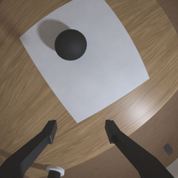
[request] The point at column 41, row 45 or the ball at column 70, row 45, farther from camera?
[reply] The point at column 41, row 45
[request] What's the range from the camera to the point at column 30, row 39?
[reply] 23cm
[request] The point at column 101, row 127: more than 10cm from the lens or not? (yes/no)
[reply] Yes
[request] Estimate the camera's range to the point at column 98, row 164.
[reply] 166cm
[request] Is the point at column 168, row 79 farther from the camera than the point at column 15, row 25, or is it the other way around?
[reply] The point at column 168, row 79
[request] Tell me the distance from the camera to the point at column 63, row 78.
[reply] 27cm
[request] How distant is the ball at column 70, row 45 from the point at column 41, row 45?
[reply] 12cm
